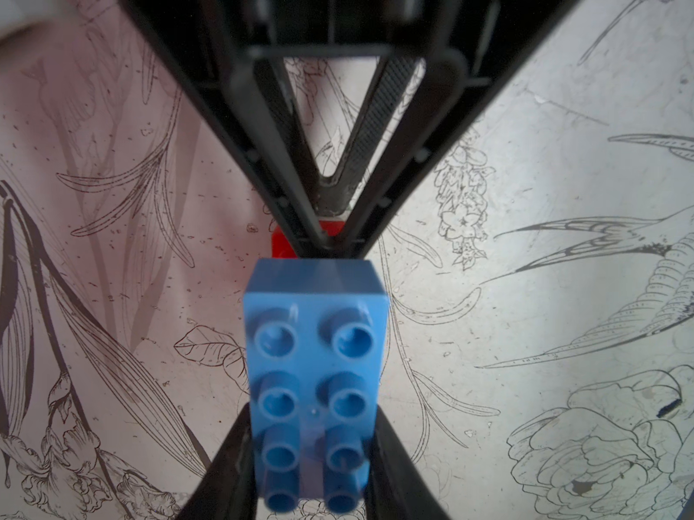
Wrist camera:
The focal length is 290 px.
> Depth-wise, which is further back, the blue brick located at (314, 342) or the surface at (571, 66)?
The surface at (571, 66)
> For the surface at (595, 308) and the surface at (280, 421), which is farther from the camera?
The surface at (595, 308)
> From where this photo was taken, how far away is the surface at (271, 283)? In cm, please.
6.3 cm
